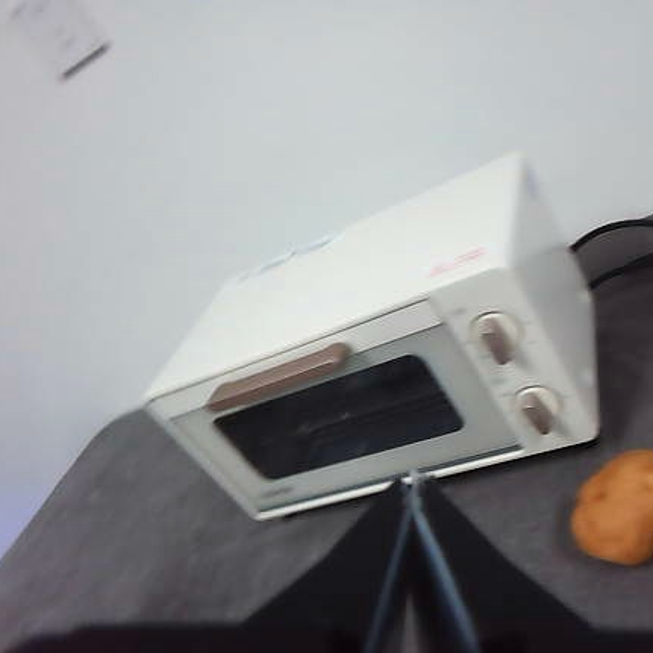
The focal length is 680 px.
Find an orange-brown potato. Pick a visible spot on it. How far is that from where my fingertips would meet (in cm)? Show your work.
Where the fingertips would meet: at (417, 493), depth ≈ 13.4 cm
Orange-brown potato: at (629, 508), depth ≈ 45.9 cm
Forward = object depth - fingertip depth = 45.9 - 13.4 = 32.5 cm
Right of the fingertips ≈ 14.2 cm
Down from the fingertips ≈ 7.2 cm
Total distance = sqrt(forward^2 + right^2 + down^2) = sqrt(32.5^2 + 14.2^2 + 7.2^2) = 36.2 cm
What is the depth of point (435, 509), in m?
0.114
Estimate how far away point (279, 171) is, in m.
0.878
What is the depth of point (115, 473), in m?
1.014
